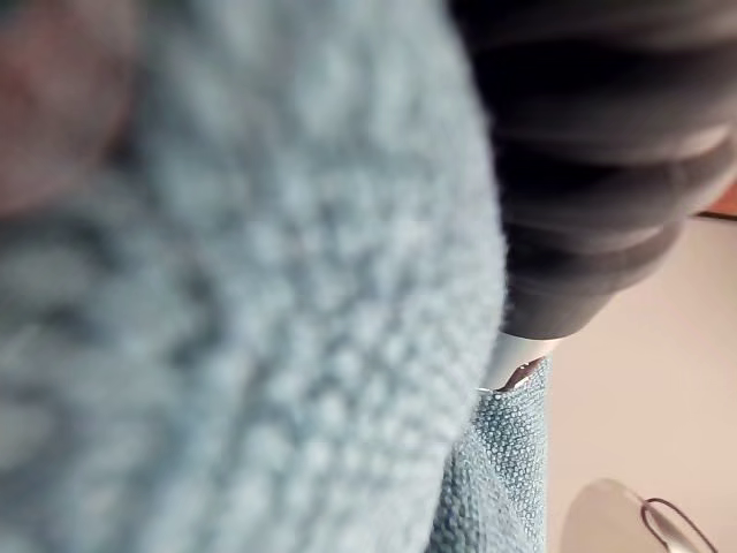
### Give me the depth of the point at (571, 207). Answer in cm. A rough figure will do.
That's 7 cm.

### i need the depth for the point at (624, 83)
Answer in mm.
Somewhere near 51 mm.

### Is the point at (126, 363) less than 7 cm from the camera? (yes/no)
Yes.

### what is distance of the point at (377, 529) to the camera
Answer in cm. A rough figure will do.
That's 6 cm.

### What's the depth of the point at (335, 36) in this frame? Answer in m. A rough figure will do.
I'd estimate 0.04 m.

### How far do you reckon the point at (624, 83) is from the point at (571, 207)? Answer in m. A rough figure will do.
Somewhere around 0.02 m.

